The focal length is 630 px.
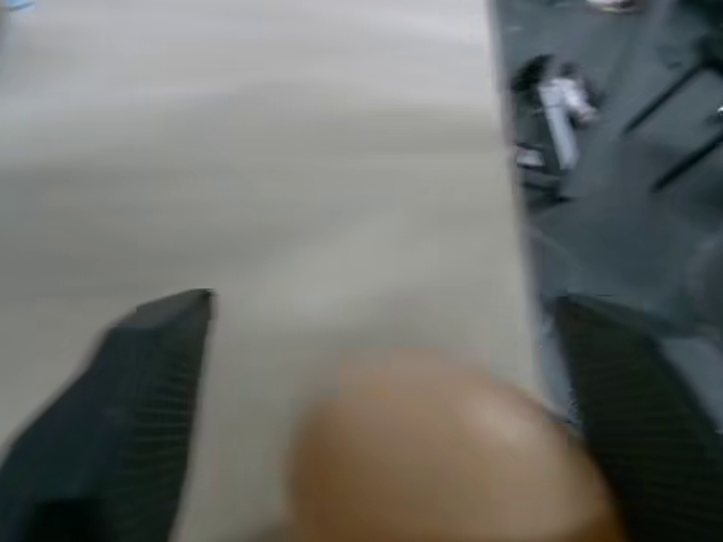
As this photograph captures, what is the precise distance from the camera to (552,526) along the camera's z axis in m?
0.071

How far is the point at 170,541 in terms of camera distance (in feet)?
0.238

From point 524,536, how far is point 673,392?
2.3 cm

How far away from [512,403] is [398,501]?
0.069 ft

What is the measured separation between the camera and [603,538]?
0.239 feet

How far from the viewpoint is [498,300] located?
166 millimetres

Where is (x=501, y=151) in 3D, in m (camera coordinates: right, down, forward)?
(0.051, -0.044, 0.230)

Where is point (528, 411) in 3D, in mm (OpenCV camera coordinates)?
(22, 19, 84)

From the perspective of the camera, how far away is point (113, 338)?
0.076 m

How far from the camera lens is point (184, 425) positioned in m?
0.078

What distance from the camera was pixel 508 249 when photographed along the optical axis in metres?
0.183

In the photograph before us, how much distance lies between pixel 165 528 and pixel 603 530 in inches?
2.01

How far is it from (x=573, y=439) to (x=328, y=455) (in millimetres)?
33

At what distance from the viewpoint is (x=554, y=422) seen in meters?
0.086

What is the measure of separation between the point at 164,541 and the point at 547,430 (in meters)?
0.050

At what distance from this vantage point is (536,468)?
2.97 inches

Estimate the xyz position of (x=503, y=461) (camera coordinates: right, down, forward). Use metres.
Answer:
(0.017, 0.023, 0.075)
